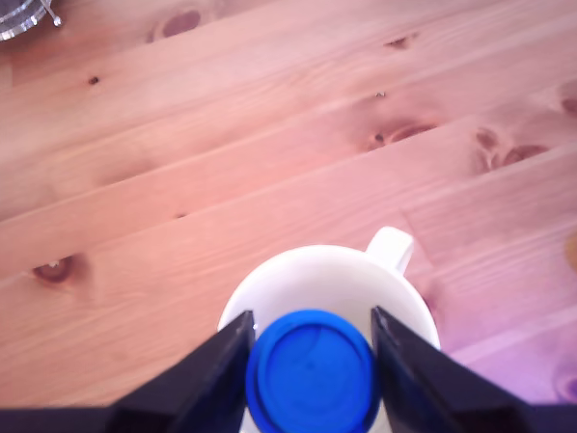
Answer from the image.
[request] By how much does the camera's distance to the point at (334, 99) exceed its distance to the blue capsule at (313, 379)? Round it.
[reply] about 22 cm
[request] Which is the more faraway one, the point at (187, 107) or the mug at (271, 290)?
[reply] the point at (187, 107)
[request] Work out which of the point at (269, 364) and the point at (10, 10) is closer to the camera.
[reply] the point at (269, 364)
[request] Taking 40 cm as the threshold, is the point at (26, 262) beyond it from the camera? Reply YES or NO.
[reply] NO
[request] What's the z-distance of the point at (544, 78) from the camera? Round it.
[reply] about 31 cm
